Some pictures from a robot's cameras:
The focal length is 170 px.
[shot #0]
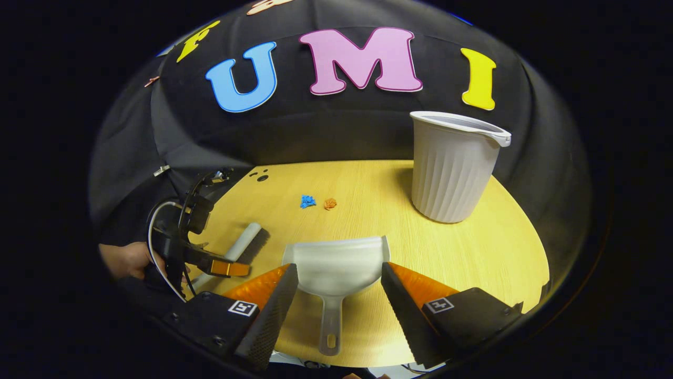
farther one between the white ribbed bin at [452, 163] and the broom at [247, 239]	the broom
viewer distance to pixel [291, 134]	62 centimetres
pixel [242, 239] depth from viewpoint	32 centimetres
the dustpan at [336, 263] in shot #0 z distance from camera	29 centimetres
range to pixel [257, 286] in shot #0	9 centimetres
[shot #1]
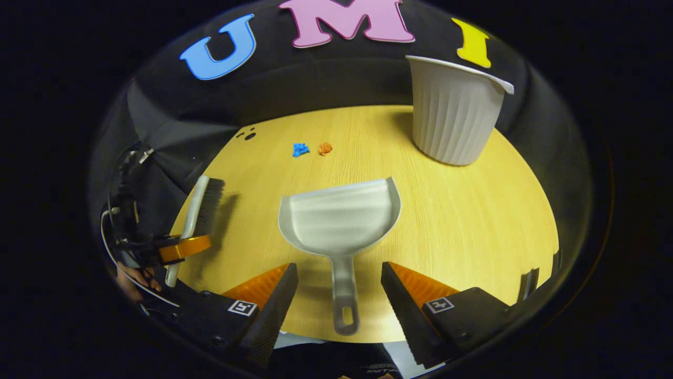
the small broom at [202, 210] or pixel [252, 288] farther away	the small broom at [202, 210]
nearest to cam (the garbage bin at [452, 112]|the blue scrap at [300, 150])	the garbage bin
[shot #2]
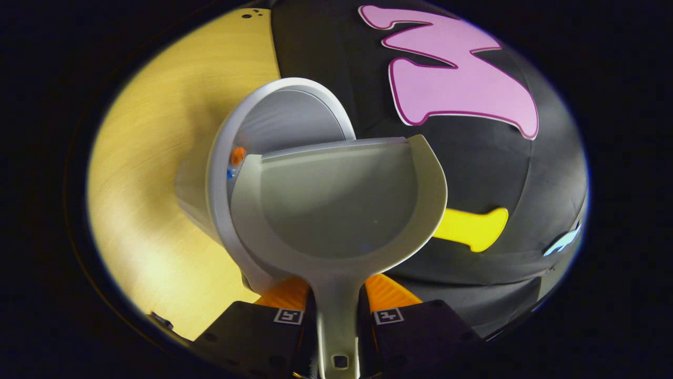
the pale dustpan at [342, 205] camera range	16 centimetres
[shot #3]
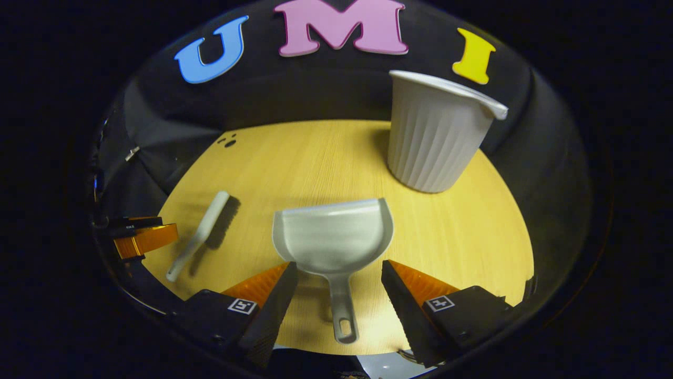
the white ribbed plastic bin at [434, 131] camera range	22 centimetres
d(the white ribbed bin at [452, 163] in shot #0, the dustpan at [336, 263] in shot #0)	29 centimetres
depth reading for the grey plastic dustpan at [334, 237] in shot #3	28 centimetres
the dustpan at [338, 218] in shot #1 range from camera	27 centimetres
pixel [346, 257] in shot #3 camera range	26 centimetres
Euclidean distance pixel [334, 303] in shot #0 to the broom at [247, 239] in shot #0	24 centimetres
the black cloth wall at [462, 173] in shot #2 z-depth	29 centimetres
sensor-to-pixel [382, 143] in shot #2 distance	16 centimetres
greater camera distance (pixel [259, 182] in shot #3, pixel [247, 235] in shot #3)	pixel [259, 182] in shot #3
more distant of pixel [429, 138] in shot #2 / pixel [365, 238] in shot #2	pixel [429, 138] in shot #2
